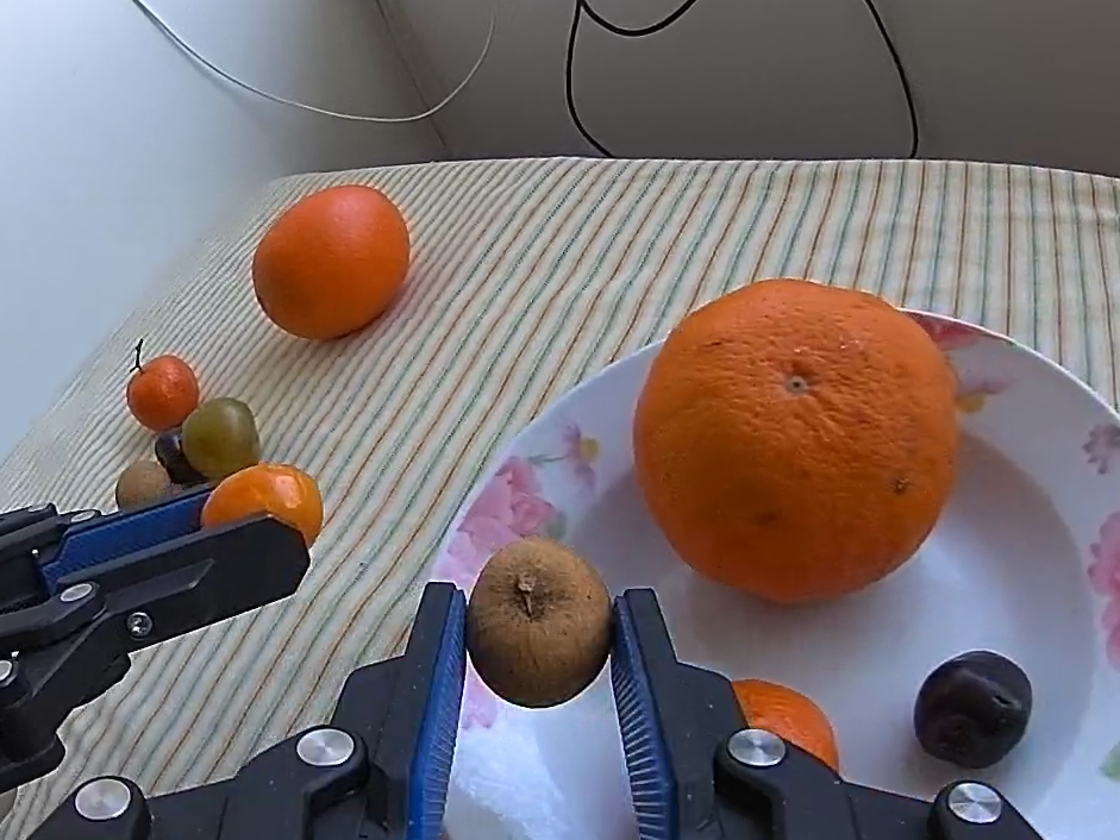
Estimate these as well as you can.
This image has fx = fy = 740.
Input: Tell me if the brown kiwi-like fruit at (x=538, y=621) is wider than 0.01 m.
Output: yes
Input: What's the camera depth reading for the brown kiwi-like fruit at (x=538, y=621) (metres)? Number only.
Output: 0.109
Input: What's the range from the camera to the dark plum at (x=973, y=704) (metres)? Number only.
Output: 0.113
